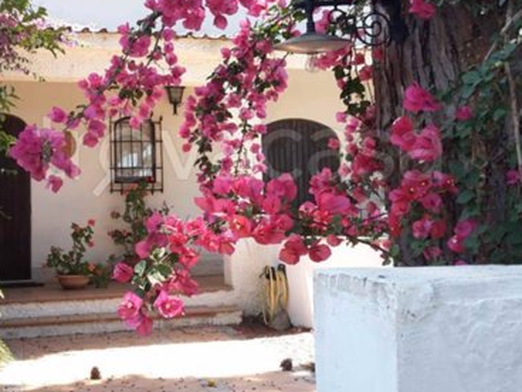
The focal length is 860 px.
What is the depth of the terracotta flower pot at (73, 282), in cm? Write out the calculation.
Edge pixels: (58, 282), (89, 282)
Real size ≈ 37.1 cm
Apparent size = 89 − 58 = 31 px
Depth = focal length × real size ÷ apparent size = 860 × 37.1 ÷ 31 = 1029.2 cm
